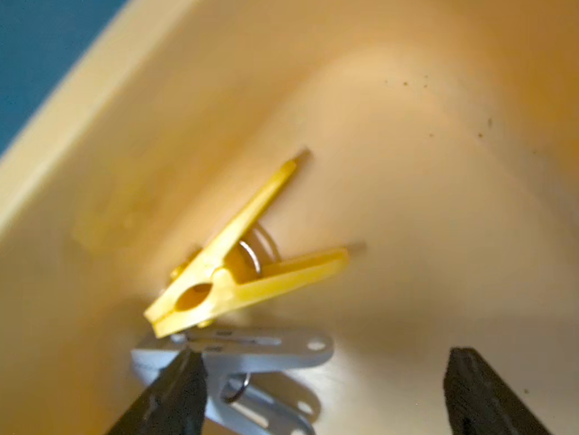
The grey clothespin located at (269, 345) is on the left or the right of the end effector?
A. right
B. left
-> B
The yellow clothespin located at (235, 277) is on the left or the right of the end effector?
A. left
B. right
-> A
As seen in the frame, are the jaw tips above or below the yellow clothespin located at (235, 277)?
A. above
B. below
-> B
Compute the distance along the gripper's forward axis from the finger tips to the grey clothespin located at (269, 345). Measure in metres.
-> 0.015 m
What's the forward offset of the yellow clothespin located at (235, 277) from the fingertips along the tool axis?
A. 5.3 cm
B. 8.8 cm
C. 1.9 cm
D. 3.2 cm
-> C
